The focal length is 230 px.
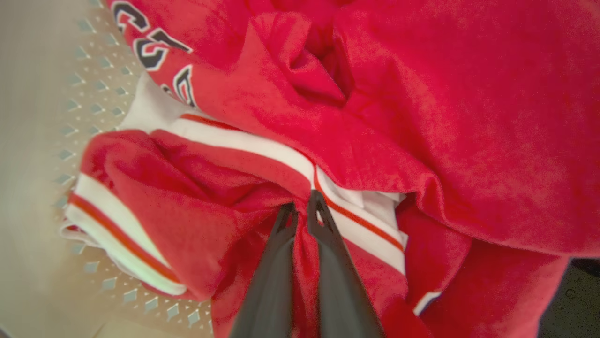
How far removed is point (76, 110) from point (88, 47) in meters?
0.03

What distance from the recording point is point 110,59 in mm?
115

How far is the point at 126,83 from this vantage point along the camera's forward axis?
126mm

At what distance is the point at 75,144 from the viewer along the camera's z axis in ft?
0.37

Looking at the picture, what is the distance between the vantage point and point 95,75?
11.1cm

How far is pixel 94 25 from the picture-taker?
0.10 m

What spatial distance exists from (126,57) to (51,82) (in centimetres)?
3.9

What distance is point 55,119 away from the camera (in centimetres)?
10.0

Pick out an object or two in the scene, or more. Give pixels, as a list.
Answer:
- red jersey [422,118]

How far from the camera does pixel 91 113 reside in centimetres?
11.4

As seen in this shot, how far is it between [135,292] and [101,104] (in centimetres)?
10.9

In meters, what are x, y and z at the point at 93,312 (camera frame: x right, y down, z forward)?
(-0.108, 0.069, 0.111)

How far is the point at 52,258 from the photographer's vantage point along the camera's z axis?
0.10 meters

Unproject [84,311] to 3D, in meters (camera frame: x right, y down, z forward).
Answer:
(-0.110, 0.066, 0.108)

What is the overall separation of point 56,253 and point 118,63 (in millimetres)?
103
